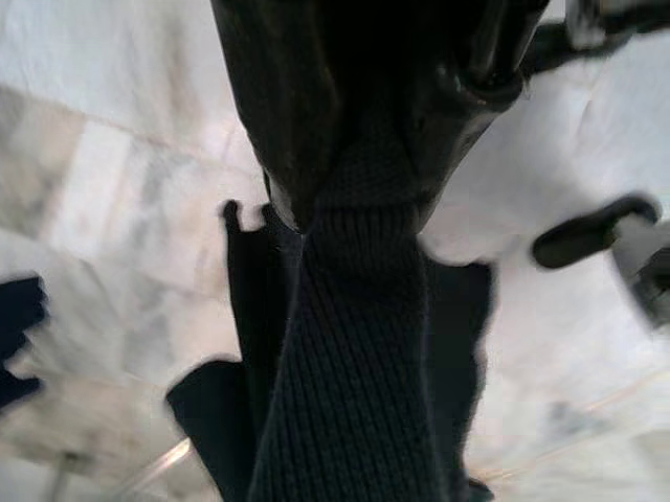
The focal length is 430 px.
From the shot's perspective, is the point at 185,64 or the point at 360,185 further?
the point at 185,64

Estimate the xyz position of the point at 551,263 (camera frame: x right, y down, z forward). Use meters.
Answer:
(0.367, 0.028, 0.730)

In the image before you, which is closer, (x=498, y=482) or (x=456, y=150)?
(x=456, y=150)

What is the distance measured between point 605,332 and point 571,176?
0.29 metres

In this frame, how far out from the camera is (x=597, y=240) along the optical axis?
26.83 inches

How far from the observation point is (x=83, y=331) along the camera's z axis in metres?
0.83

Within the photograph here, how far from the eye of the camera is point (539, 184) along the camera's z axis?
0.71 meters

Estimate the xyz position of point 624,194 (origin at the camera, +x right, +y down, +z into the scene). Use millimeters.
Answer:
(441, -82, 650)

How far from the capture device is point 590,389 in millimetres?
746

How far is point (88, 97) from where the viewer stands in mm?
707

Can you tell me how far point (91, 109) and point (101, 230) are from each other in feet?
0.68

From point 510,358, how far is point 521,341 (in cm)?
3.5

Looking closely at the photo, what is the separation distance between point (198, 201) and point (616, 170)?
0.66 m

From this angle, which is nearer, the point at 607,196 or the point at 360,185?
the point at 360,185

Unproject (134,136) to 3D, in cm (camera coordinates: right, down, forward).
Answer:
(-34.3, -18.6, 70.7)

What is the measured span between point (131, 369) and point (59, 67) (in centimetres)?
57.2

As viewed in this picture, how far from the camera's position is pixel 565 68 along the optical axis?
63.8cm

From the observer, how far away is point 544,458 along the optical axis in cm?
73.2

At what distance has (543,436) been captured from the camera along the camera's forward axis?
0.73 m

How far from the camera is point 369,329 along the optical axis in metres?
0.06

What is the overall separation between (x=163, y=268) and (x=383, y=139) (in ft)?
2.51
